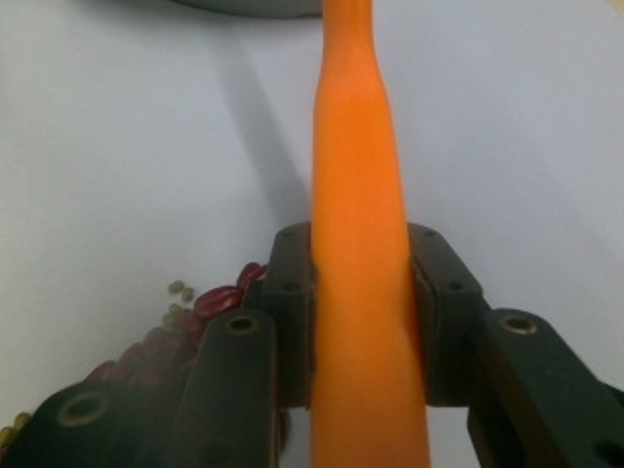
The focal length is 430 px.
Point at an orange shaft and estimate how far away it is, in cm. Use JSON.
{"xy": [368, 433], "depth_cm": 7.3}
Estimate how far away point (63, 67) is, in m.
0.202
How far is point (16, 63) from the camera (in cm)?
20.1
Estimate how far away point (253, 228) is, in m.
0.169
